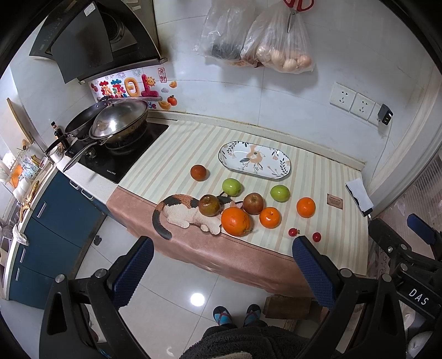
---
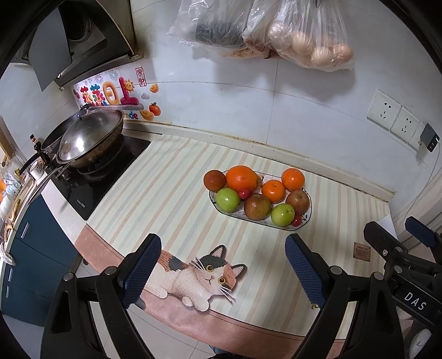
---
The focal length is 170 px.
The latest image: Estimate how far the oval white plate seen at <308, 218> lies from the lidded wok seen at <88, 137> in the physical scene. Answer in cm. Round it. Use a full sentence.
Taking depth into account, the lidded wok seen at <88, 137> and the oval white plate seen at <308, 218> are 69 centimetres apart.
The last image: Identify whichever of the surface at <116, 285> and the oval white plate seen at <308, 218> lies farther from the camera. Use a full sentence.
From the camera's viewpoint, the farther of the surface at <116, 285> and the oval white plate seen at <308, 218> is the oval white plate seen at <308, 218>.
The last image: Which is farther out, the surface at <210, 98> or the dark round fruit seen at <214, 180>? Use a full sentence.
Of the surface at <210, 98> and the dark round fruit seen at <214, 180>, the one sitting further away is the surface at <210, 98>.
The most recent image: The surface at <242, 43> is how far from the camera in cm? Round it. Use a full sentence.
The distance from the camera to the surface at <242, 43> is 23 centimetres.
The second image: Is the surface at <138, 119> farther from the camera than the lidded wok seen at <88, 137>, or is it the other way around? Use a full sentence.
Between the lidded wok seen at <88, 137> and the surface at <138, 119>, the one that lies farther from the camera is the surface at <138, 119>.
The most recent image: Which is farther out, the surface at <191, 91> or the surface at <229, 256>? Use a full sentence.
Of the surface at <191, 91> and the surface at <229, 256>, the camera is farther from the surface at <191, 91>.
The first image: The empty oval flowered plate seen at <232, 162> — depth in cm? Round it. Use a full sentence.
In camera coordinates, the empty oval flowered plate seen at <232, 162> has a depth of 63 centimetres.
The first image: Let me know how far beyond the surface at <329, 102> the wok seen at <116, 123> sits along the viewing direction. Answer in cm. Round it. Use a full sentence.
Along the optical axis, the wok seen at <116, 123> is offset behind the surface at <329, 102> by 10 centimetres.
